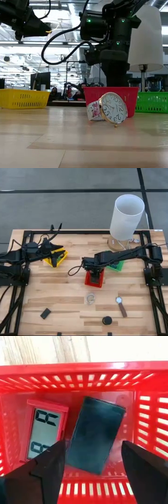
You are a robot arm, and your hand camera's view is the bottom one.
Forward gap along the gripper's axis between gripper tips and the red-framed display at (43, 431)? 2.3 cm.
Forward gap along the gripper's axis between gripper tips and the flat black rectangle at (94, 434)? 1.7 cm.
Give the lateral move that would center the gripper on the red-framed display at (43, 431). 4.2 cm left.
